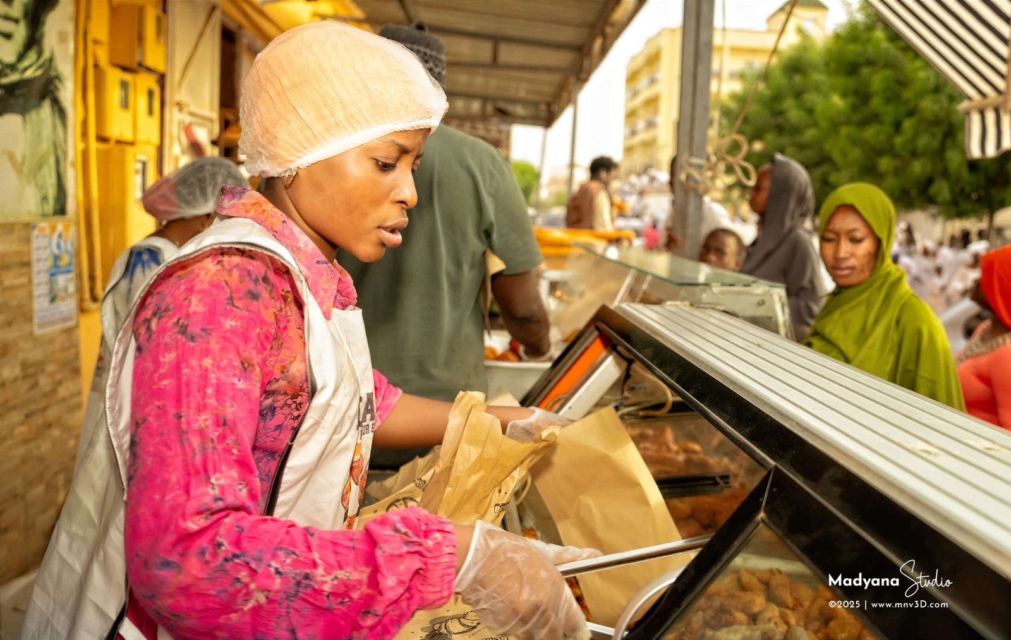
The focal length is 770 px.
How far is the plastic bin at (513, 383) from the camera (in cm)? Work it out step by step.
Edge pixels: (484, 363), (550, 365)
True size ≈ 28.2 cm
Size in pixels = √((550 - 484)² + (365 - 363)²) = 66 px
Depth = focal length · true size / size in pixels = 770 · 28.2 / 66 = 329.0 cm
